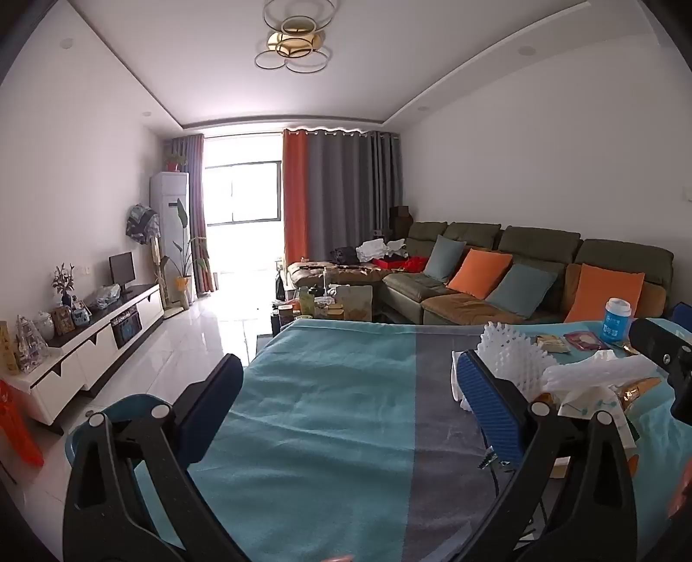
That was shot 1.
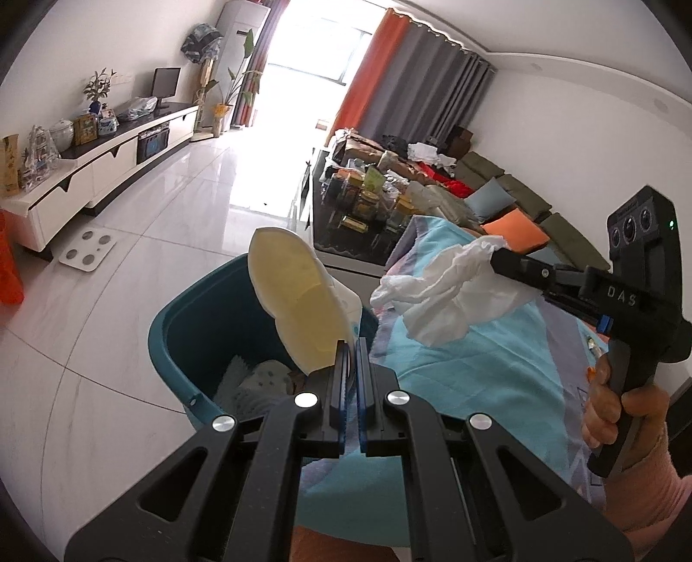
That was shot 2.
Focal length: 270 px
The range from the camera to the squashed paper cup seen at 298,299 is 0.12 m.
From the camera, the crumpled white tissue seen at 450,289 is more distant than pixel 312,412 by 0.10 m.
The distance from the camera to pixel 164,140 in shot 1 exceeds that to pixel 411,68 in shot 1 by 0.93 m.
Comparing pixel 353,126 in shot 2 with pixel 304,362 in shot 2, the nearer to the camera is pixel 304,362 in shot 2.
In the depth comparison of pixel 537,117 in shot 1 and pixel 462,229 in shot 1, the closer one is pixel 537,117 in shot 1.
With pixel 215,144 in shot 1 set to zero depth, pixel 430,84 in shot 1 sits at -1.08 m.
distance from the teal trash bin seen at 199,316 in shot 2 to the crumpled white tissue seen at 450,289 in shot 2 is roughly 0.22 m
